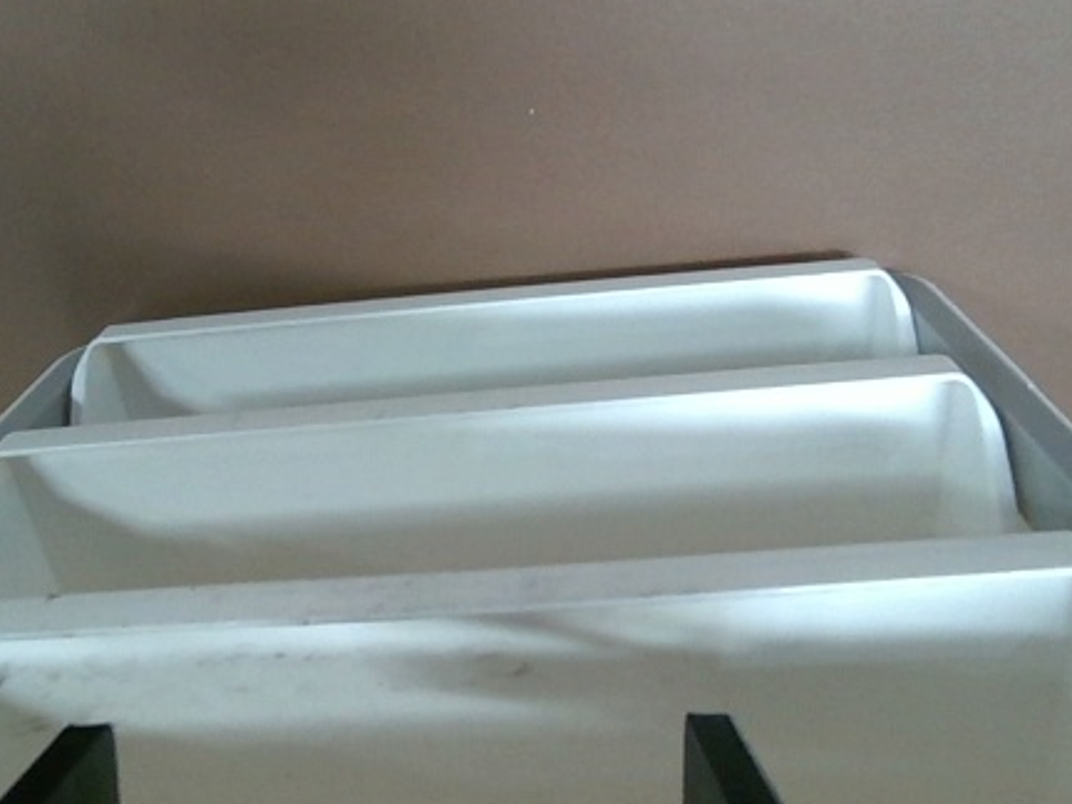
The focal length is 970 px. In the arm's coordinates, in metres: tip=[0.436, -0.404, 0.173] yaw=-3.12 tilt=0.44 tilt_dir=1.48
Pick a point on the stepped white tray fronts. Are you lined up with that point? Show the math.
Stepped white tray fronts: at (485, 452)
Where the gripper would land: (419, 633)
Error right in the picture ≈ 0.011 m
Error up in the picture ≈ -0.004 m
Picture right, in the arm's axes = (cos(yaw), sin(yaw)) = (cos(-3.12), sin(-3.12)) = (-1.000, -0.022)
Picture up, in the arm's axes = (-sin(yaw), cos(yaw)) = (0.022, -1.000)
Move = error right × picture right + error up × picture up = 0.011 × (-1.000, -0.022) + (-0.004) × (0.022, -1.000) = (-0.011, 0.004) m
Target = tip + move = (0.436, -0.404) + (-0.011, 0.004) = (0.425, -0.400) m
Length of the move = √((-0.011)² + 0.004²) = 0.012 m
Lined up (within 0.02 m)? 0.012 < 0.02, so yes
